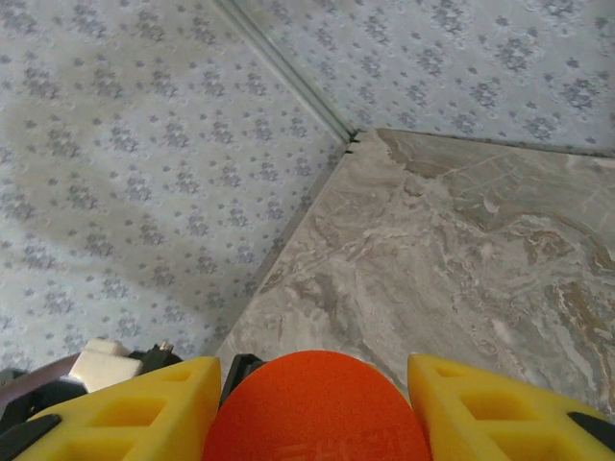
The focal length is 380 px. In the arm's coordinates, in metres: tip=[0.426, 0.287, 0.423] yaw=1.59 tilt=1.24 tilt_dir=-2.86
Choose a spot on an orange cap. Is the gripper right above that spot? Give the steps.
Orange cap: pixel (312, 405)
Spot straight below the gripper: (313, 372)
Gap right in the image ≈ 0.005 m
Gap up in the image ≈ -0.010 m
Image right, in the arm's axes = (cos(yaw), sin(yaw)) = (cos(1.59), sin(1.59)) = (-0.019, 1.000)
Image up, in the arm's axes = (-sin(yaw), cos(yaw)) = (-1.000, -0.019)
Move = gap right * image right + gap up * image up = 0.005 * (-0.019, 1.000) + (-0.010) * (-1.000, -0.019) = (0.010, 0.005) m
Target = tip + move = (0.426, 0.287) + (0.010, 0.005) = (0.436, 0.292) m
Distance to move = sqrt(0.010^2 + 0.005^2) = 0.011 m
Lined up (within 0.02 m)? 0.011 < 0.02, so yes
